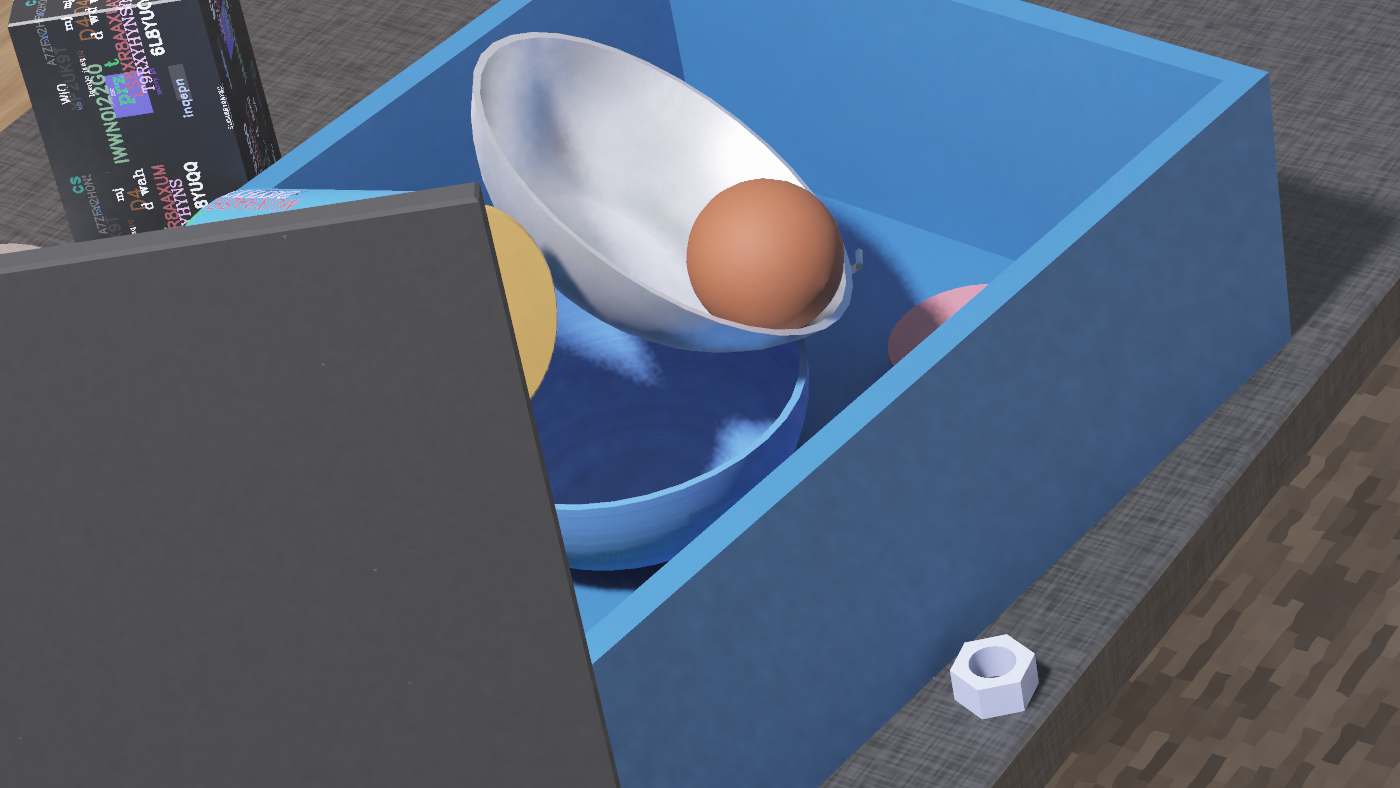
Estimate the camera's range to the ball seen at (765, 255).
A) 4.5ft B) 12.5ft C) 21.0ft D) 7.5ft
A)
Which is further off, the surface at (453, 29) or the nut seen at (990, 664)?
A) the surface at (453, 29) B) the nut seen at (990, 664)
A)
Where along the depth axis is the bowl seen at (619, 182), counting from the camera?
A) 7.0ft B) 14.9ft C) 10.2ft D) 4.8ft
D)
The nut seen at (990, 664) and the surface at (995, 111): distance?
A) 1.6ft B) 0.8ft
B)
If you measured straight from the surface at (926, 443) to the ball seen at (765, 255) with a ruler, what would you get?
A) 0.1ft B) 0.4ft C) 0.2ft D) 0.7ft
B)
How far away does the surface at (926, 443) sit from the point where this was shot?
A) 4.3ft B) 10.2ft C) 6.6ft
A)
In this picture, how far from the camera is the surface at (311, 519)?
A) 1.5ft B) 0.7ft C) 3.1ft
C)
